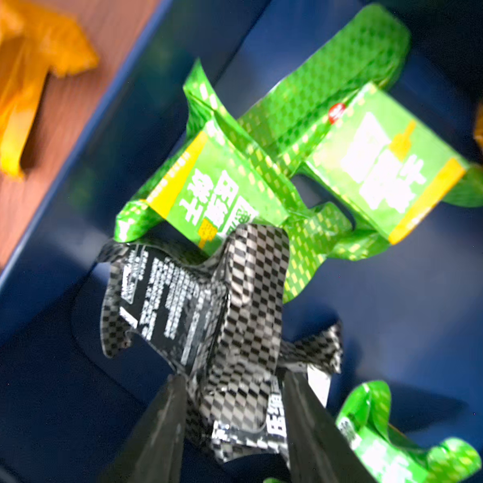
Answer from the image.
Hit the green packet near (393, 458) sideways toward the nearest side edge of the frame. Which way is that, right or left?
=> Right.
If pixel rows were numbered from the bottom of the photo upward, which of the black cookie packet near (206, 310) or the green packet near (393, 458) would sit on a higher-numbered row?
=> The black cookie packet.
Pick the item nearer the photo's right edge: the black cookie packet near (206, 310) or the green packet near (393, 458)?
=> The green packet.
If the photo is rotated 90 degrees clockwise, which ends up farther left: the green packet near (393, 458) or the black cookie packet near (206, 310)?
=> The green packet.
